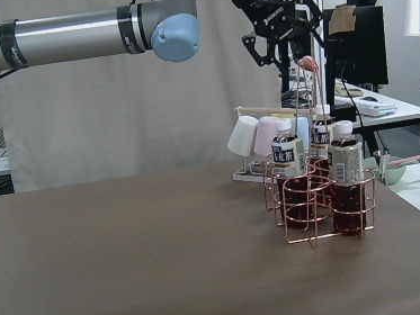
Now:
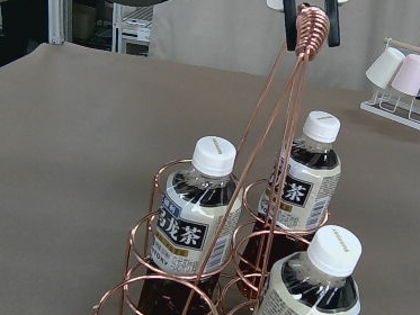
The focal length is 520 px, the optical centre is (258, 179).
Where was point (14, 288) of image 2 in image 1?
out of view
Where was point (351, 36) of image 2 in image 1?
[211, 104]
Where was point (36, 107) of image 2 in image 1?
out of view
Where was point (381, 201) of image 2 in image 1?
[270, 284]
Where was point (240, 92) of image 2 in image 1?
[110, 203]
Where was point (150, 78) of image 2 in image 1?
[10, 219]
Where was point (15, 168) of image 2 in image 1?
out of view
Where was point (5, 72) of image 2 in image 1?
out of view
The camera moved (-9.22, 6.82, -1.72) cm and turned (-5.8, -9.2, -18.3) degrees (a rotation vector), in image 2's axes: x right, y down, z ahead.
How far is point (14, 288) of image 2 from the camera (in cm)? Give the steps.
Same point in image 1: out of view, so can't triangulate
Depth by eye ≈ 54.7 cm
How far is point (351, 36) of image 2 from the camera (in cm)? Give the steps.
Same point in image 1: (211, 104)
Lens distortion: small
Without the rotation = (211, 104) rotated by (5.8, 9.2, 18.3) degrees = (328, 52)
Shift in x = 328 − 351 = -23 px
Pixels from centre = 328 − 258 = 70 px
Depth = (focal length × move right − pixels from centre × move ahead) / shift = (520 × (-9.22) − 70 × (-1.72)) / (-23) = (-4794.4 − (-120.4)) / (-23) = -4674 / (-23) = 203.2 cm
